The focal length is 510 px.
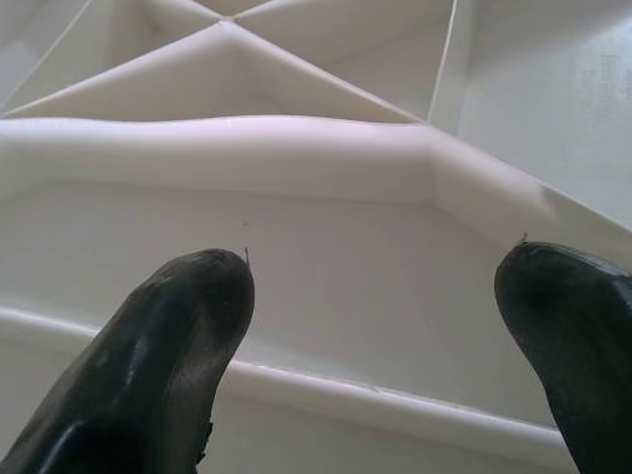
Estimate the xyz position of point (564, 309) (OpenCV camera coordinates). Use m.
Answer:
(0.038, 0.011, 0.076)

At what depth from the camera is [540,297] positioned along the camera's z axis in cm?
8.3

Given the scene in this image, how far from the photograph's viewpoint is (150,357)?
63 millimetres

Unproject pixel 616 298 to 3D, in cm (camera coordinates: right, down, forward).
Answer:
(4.0, 0.8, 6.6)

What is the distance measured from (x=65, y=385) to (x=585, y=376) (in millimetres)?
69

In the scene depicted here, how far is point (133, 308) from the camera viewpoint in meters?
0.071

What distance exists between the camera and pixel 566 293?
75mm

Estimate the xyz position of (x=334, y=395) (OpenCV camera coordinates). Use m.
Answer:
(0.004, 0.036, 0.115)

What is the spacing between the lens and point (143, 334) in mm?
65

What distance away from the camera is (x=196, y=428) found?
74 mm

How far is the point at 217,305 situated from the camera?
86 millimetres

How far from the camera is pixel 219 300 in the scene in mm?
86

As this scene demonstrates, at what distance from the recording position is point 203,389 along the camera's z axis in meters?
0.077
